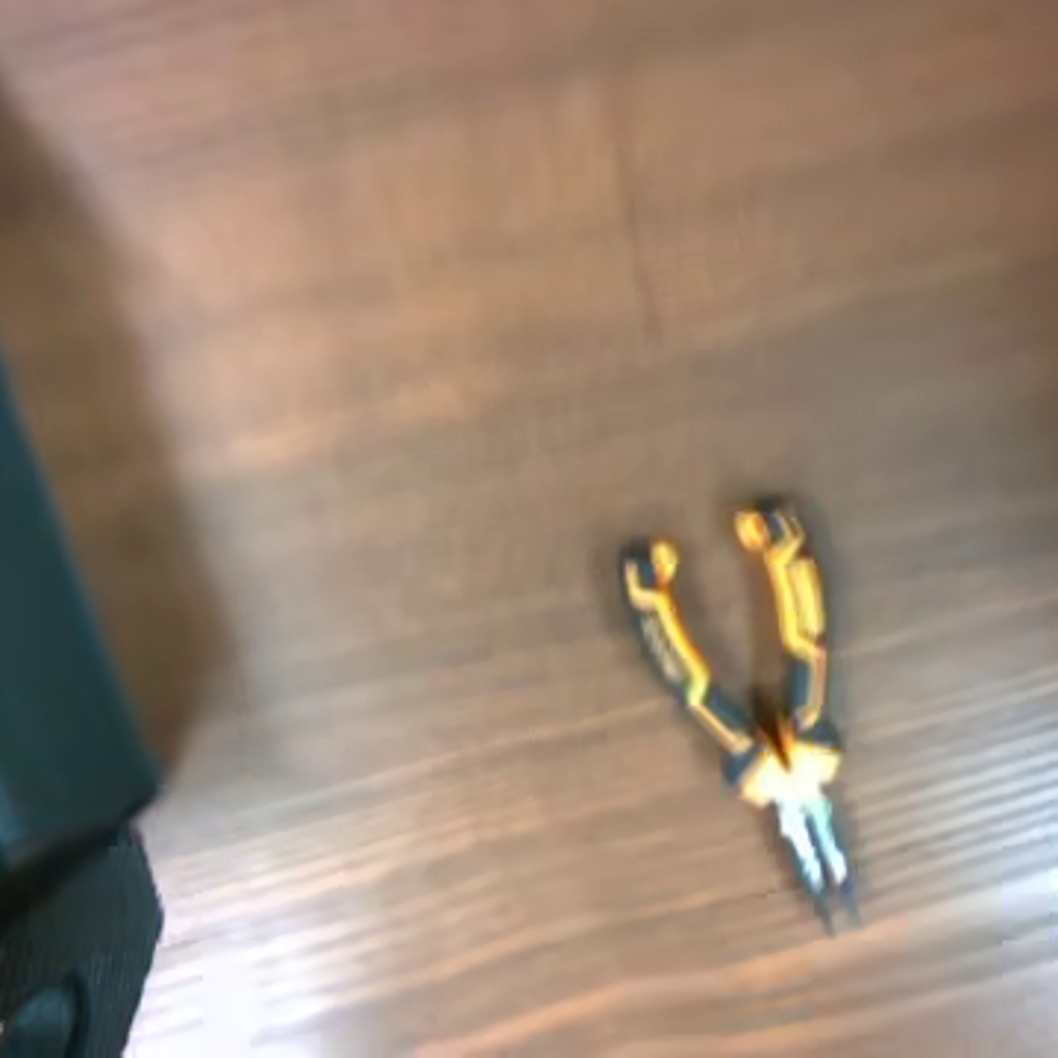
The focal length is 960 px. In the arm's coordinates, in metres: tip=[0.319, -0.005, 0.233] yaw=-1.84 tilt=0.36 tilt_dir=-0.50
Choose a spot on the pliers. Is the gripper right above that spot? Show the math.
Pliers: at (780, 739)
Going straight down, the gripper lands at: (562, 565)
Error right in the image: about 0.080 m
Error up in the image: about -0.066 m
Image right, in the arm's axes = (cos(yaw), sin(yaw)) = (cos(-1.84), sin(-1.84)) = (-0.266, -0.964)
Image up, in the arm's axes = (-sin(yaw), cos(yaw)) = (0.964, -0.266)
Move = error right * image right + error up * image up = 0.080 * (-0.266, -0.964) + (-0.066) * (0.964, -0.266) = (-0.085, -0.060) m
Goal = tip + move = (0.319, -0.005) + (-0.085, -0.060) = (0.234, -0.065) m
Distance to move = sqrt((-0.085)^2 + (-0.060)^2) = 0.104 m
Lined up (within 0.02 m)? 0.104 >= 0.02, so no
